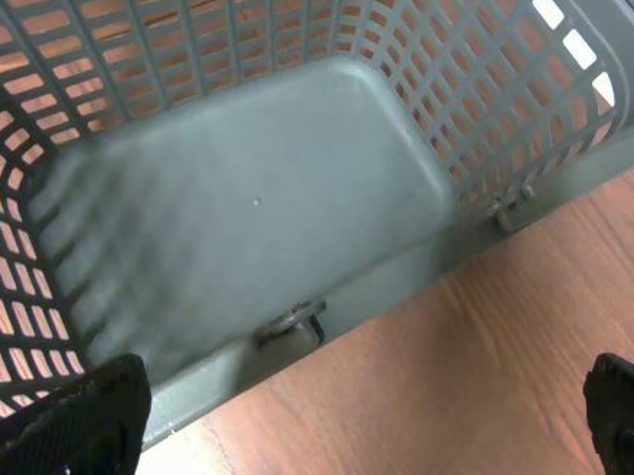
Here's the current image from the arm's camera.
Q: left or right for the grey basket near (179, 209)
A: Confirmed: left.
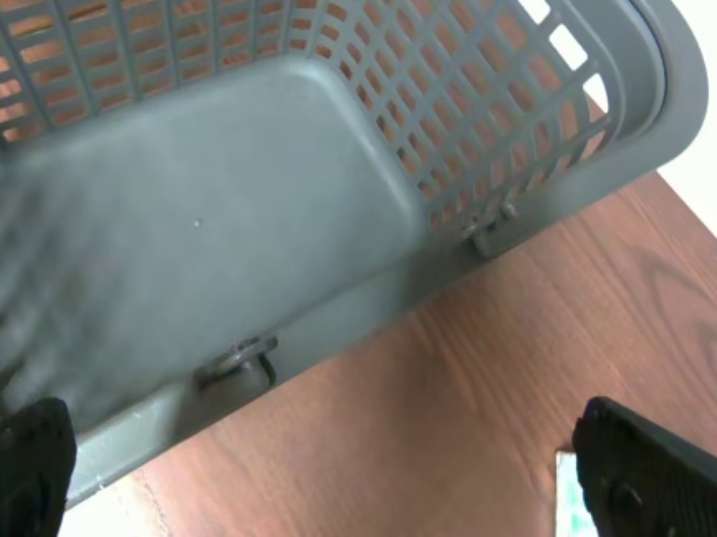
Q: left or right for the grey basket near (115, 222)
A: Confirmed: left.
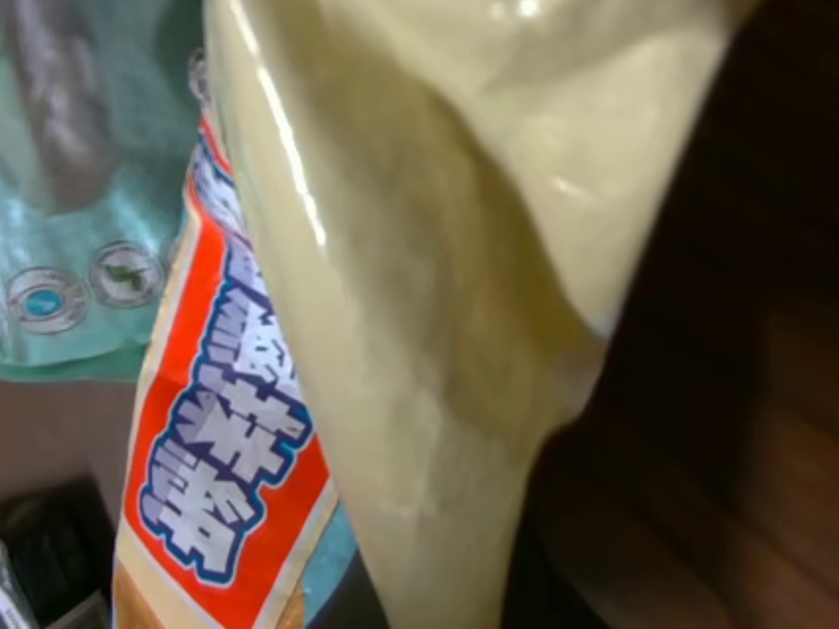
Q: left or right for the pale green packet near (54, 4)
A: Confirmed: left.
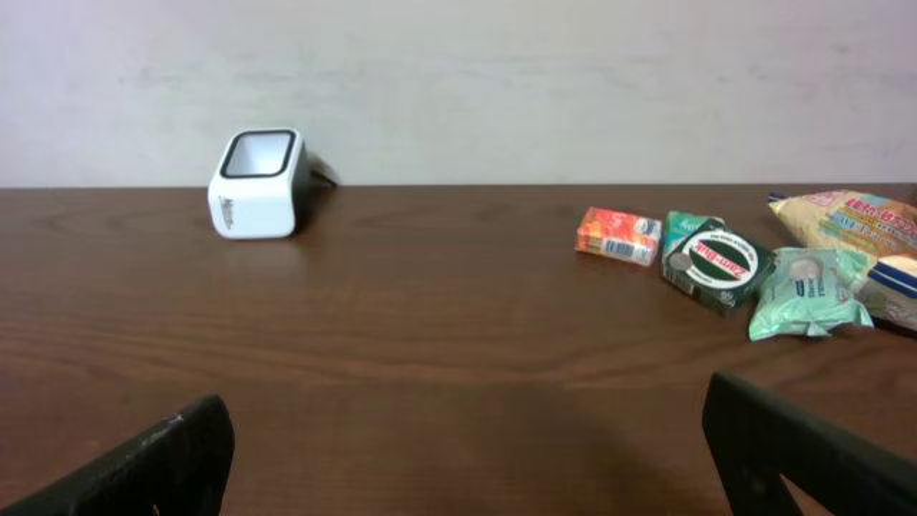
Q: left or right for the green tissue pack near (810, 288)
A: Confirmed: right.
